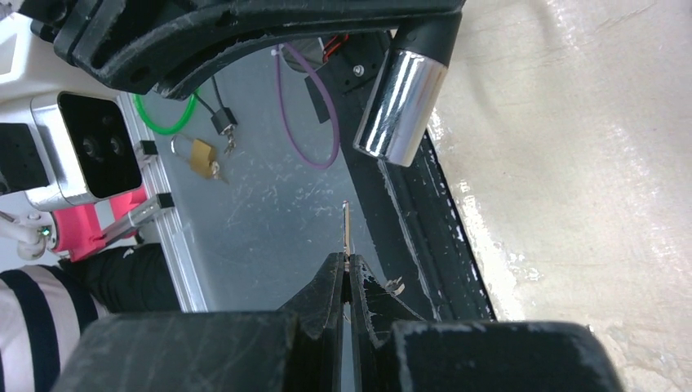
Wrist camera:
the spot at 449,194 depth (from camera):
0.399 metres
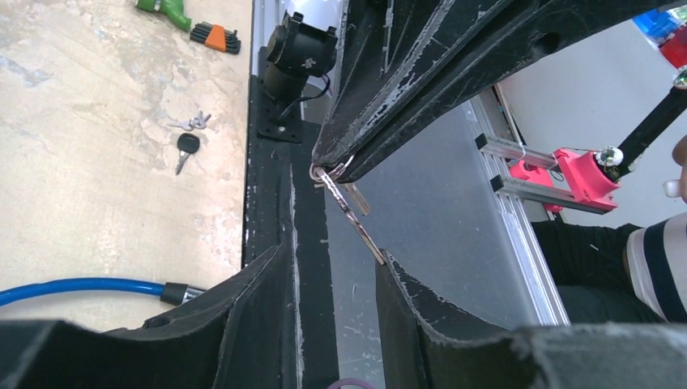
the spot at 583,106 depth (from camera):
2.353 metres
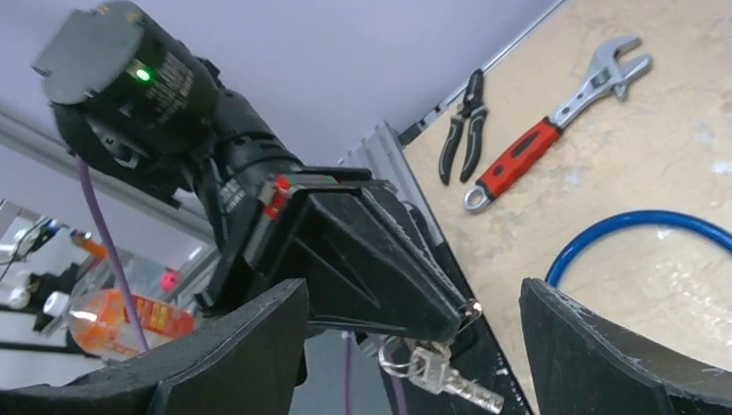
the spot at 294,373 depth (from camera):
0.133 metres
